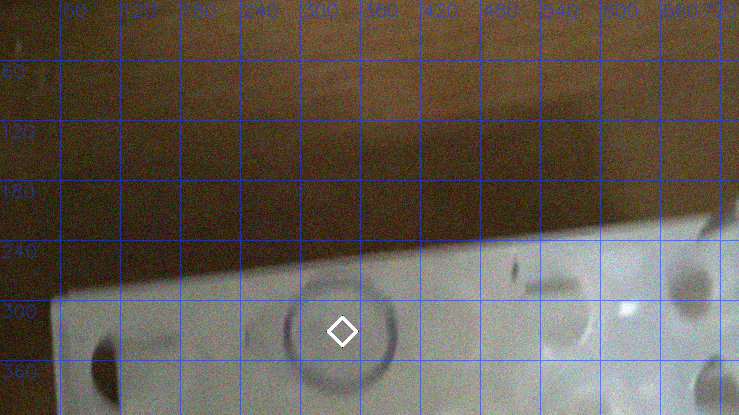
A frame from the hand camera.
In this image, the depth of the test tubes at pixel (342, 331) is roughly one hundred forty millimetres.
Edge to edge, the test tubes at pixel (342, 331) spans twenty-five millimetres.
